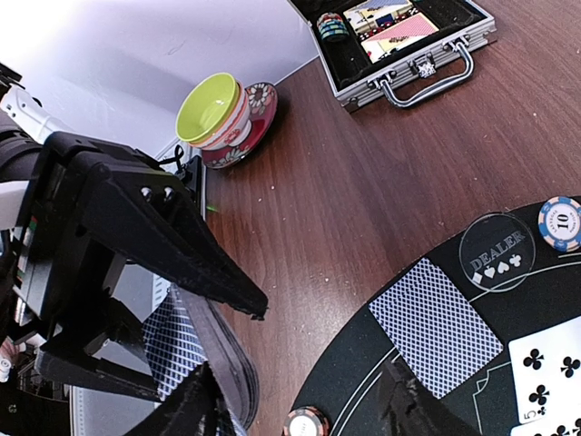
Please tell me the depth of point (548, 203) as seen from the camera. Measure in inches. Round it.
7
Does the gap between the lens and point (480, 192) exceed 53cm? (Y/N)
N
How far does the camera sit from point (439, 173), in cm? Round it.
25
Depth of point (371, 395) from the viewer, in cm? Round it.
21
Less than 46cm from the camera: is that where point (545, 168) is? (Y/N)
Y
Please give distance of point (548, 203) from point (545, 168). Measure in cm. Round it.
4
